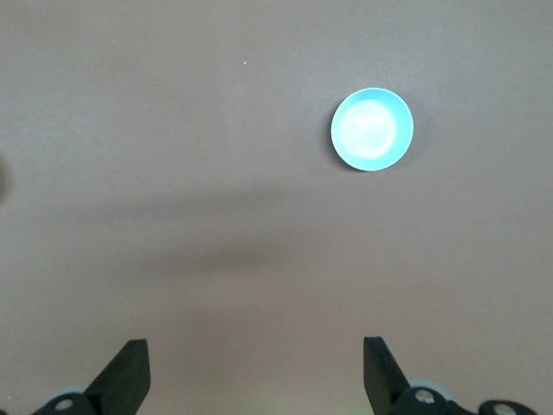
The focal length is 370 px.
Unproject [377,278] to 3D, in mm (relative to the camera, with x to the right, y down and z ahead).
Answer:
(172, 122, 623)

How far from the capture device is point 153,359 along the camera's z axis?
0.681m

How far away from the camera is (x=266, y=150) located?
1.944 ft

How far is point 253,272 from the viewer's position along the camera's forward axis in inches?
25.00

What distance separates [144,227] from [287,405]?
0.422 m

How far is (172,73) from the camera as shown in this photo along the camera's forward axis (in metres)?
0.578

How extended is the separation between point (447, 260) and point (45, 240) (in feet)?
2.303

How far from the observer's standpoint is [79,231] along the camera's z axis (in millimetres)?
643

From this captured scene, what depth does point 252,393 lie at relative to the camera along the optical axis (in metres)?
0.682

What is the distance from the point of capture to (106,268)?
0.653 metres

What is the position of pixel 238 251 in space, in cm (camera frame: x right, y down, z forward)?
(-6.6, 7.6, 63.0)

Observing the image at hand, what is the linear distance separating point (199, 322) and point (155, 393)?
0.182 meters

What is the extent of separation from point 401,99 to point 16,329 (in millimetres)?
805

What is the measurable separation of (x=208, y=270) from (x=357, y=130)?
34.4 centimetres

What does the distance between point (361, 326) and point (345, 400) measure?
153mm

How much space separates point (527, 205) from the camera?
1.902ft

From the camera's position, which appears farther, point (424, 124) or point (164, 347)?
point (164, 347)

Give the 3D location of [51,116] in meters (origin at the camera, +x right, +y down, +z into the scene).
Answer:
(-0.373, -0.151, 0.605)

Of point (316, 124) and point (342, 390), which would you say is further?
point (342, 390)

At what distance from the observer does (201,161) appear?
60.3 cm

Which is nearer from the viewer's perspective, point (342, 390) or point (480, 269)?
point (480, 269)
